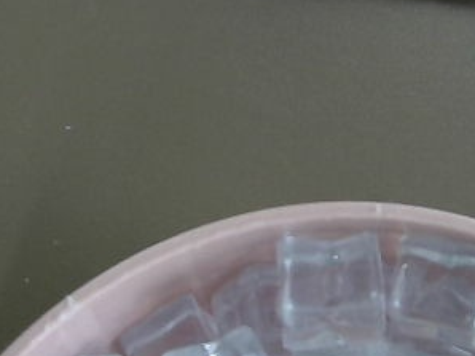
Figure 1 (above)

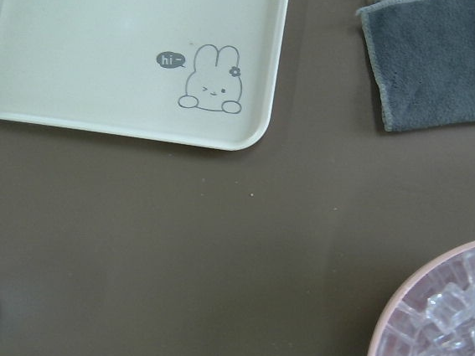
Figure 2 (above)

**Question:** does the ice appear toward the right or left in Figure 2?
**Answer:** right

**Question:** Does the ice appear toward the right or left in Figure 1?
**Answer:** right

